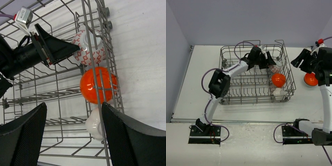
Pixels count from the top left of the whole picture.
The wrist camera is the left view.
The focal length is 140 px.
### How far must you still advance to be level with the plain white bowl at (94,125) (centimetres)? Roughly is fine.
about 7 cm

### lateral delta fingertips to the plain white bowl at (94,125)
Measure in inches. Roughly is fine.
right: 2 in

